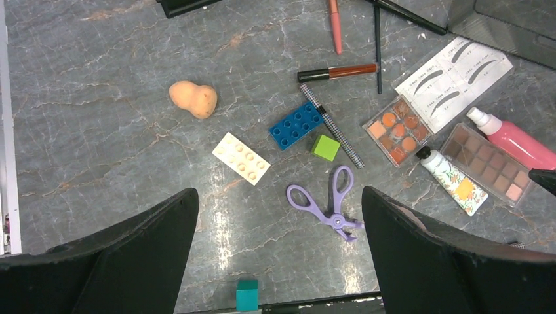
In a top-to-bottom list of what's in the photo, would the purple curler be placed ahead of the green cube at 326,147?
No
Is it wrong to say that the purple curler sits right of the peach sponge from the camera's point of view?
No
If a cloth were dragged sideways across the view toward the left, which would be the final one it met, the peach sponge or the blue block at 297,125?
The peach sponge
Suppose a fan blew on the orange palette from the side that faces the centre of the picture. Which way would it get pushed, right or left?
Right
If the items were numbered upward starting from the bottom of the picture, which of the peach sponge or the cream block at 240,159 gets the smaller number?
The cream block
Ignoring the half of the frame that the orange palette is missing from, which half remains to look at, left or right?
Right
